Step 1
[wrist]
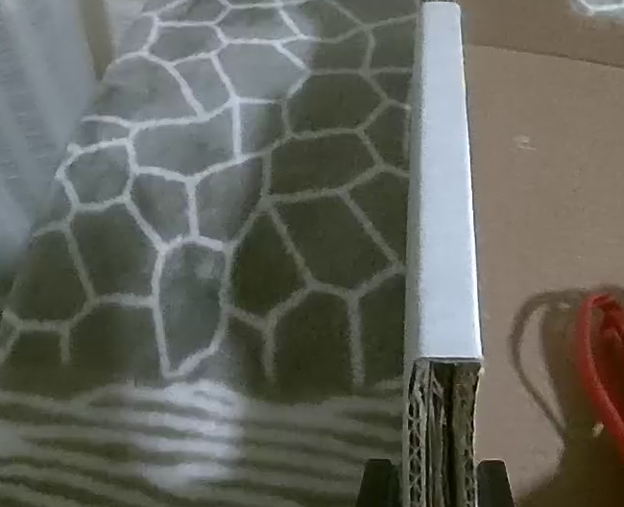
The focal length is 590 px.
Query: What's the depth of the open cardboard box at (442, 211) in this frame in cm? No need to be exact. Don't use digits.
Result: Nine centimetres.
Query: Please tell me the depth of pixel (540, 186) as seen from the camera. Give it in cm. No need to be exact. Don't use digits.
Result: Seventeen centimetres.
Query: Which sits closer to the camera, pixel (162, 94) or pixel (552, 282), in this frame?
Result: Pixel (552, 282).
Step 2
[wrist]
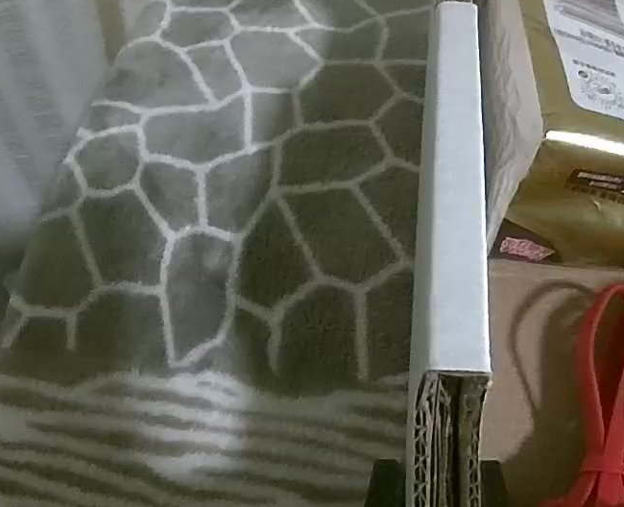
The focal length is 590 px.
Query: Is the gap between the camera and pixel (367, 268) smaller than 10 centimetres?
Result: No.
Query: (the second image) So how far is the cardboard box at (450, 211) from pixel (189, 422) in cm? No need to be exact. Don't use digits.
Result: Eight centimetres.
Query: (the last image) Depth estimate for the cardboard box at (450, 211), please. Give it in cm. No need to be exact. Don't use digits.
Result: Nine centimetres.
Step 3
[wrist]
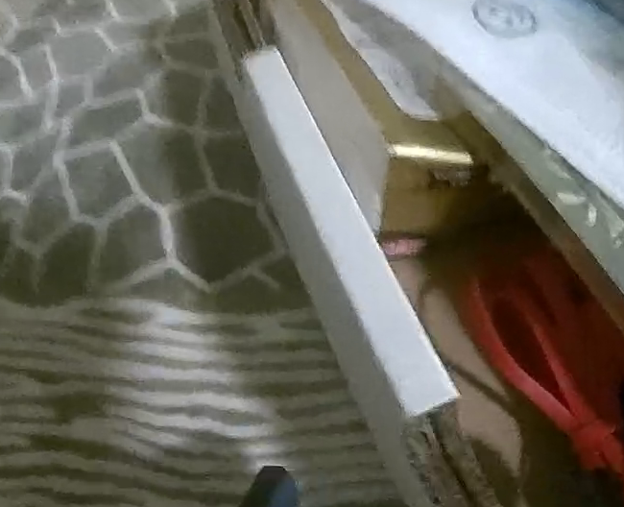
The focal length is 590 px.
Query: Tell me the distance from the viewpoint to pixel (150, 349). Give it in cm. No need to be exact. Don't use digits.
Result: Sixteen centimetres.
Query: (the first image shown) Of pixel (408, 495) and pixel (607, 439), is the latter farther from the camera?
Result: Yes.
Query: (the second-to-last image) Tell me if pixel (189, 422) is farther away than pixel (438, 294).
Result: Yes.
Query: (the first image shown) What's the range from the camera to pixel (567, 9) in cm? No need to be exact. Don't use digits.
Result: Twenty centimetres.
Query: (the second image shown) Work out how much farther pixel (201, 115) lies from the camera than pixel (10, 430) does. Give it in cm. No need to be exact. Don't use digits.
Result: Six centimetres.
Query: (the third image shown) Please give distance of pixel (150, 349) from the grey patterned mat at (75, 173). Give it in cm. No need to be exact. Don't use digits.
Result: Eight centimetres.
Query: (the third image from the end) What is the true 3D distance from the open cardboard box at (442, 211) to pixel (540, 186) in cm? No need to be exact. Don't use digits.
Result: Ten centimetres.
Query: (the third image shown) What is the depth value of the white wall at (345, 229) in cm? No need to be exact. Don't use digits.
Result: Ten centimetres.
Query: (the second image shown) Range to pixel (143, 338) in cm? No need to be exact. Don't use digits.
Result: Fifteen centimetres.
